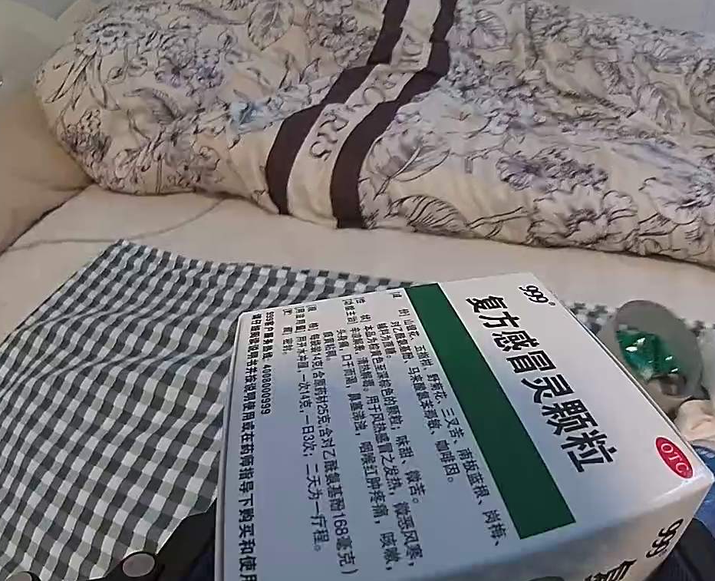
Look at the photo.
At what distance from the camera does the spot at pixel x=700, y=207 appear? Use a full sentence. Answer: Measured from the camera, the spot at pixel x=700, y=207 is 15.4 inches away.
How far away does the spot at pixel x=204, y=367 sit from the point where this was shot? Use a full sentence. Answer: Measured from the camera, the spot at pixel x=204, y=367 is 13.3 inches away.
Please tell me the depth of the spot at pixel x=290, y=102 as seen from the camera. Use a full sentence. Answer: From where the picture was taken, the spot at pixel x=290, y=102 is about 23.8 inches away.
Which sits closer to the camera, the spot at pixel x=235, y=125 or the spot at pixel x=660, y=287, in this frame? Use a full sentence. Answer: Weighing the spot at pixel x=235, y=125 against the spot at pixel x=660, y=287 for camera distance, the nearer is the spot at pixel x=660, y=287.
